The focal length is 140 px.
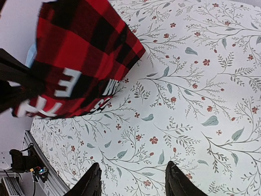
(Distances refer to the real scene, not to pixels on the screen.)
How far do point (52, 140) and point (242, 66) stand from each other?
613 millimetres

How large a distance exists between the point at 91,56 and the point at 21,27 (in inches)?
22.19

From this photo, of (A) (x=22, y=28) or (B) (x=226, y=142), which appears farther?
(A) (x=22, y=28)

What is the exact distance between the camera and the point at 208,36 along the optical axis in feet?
0.90

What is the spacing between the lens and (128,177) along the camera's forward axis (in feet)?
0.91

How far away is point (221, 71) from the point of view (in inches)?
9.56

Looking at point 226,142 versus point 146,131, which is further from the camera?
point 146,131

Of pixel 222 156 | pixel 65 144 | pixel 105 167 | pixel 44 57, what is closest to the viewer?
pixel 44 57

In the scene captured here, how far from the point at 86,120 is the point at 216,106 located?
1.085 ft

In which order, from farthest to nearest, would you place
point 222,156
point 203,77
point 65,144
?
point 65,144
point 203,77
point 222,156

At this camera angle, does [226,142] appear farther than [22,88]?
Yes

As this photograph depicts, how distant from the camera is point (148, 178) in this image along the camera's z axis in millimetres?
258

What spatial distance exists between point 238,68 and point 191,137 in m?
0.17

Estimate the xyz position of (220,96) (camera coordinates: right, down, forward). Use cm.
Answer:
(17.4, -0.2, 23.4)

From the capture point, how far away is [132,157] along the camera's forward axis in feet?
0.95

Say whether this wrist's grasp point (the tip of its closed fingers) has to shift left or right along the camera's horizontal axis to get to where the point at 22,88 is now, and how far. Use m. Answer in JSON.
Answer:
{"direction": "left", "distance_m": 0.132}

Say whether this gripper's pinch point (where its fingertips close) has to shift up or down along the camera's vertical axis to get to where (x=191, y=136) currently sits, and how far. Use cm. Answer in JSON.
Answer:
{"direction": "down", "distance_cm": 2.2}

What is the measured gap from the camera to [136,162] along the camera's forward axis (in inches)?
11.04

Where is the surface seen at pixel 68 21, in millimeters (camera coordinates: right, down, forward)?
(-63, -76, 116)

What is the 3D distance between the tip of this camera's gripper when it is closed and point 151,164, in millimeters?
196

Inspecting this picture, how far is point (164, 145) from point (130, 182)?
11.7 centimetres

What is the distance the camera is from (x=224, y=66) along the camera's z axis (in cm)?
24.2

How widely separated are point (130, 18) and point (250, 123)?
43.9 centimetres

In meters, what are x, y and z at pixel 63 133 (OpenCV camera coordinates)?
(-0.227, 0.119, 0.419)

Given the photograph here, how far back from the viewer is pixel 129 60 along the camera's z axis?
291 mm

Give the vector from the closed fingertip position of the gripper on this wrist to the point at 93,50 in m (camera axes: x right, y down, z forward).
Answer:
(-0.050, -0.112, 0.073)

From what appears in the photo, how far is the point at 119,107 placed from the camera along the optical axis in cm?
33.9
